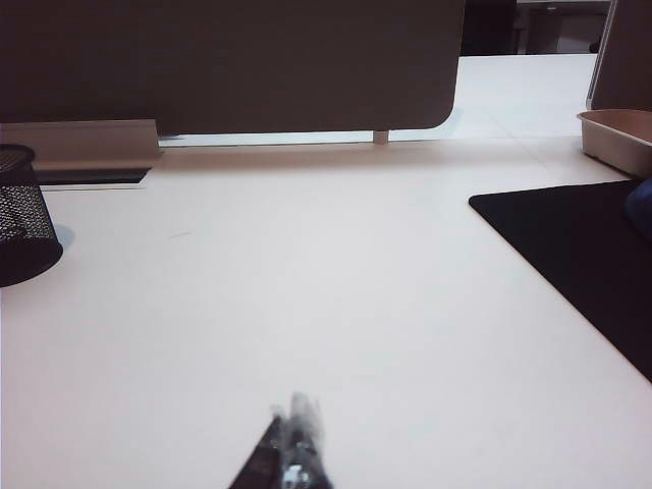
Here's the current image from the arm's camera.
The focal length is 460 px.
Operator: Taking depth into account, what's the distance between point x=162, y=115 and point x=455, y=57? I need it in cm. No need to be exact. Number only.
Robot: 42
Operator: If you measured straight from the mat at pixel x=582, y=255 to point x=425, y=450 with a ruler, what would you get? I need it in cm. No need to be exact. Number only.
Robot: 26
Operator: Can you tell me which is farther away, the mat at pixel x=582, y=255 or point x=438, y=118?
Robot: point x=438, y=118
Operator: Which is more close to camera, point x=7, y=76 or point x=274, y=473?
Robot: point x=274, y=473
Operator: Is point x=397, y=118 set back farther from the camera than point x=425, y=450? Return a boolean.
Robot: true
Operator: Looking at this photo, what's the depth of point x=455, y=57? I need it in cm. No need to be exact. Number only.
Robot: 63
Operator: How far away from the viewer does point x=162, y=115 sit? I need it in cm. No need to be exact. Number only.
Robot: 67
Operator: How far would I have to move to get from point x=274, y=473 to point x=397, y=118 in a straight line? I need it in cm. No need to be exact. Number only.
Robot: 65
